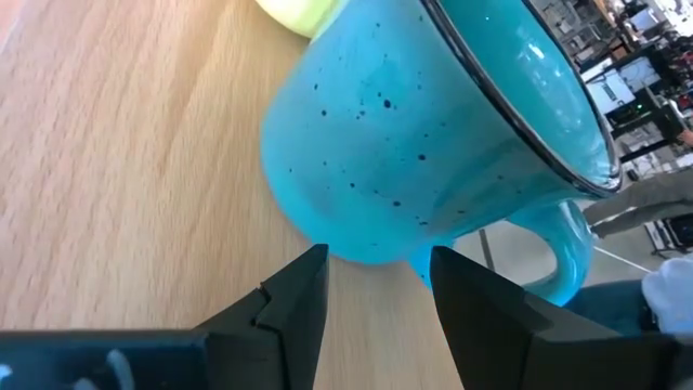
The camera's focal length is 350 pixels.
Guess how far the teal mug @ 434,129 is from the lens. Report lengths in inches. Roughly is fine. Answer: 4 in.
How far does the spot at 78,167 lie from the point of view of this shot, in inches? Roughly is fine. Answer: 4 in.
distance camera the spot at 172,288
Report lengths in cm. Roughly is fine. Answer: 11 cm.
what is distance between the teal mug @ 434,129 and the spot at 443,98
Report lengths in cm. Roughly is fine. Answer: 1 cm.
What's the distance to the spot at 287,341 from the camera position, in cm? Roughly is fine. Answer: 6 cm.
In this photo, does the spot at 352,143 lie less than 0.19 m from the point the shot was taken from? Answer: Yep.
